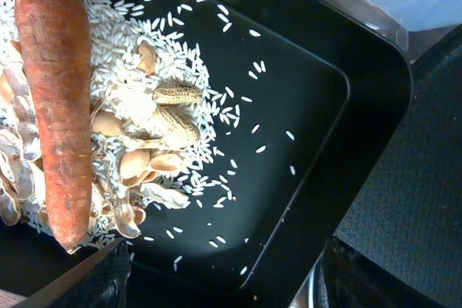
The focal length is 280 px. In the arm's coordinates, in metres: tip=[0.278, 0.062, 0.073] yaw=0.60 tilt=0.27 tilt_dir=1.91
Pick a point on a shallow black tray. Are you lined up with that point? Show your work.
Shallow black tray: at (328, 94)
Where the gripper would land: (220, 186)
Error right in the image ≈ 0.064 m
Error up in the image ≈ 0.055 m
Image right, in the arm's axes = (cos(yaw), sin(yaw)) = (cos(0.60), sin(0.60)) = (0.825, 0.565)
Image up, in the arm's axes = (-sin(yaw), cos(yaw)) = (-0.565, 0.825)
Move = error right · image right + error up · image up = 0.064 · (0.825, 0.565) + 0.055 · (-0.565, 0.825) = (0.022, 0.082) m
Target = tip + move = (0.278, 0.062) + (0.022, 0.082) = (0.300, 0.144) m
Length of the move = √(0.022² + 0.082²) = 0.085 m
Lined up (within 0.02 m)? 0.085 ≥ 0.02, so no
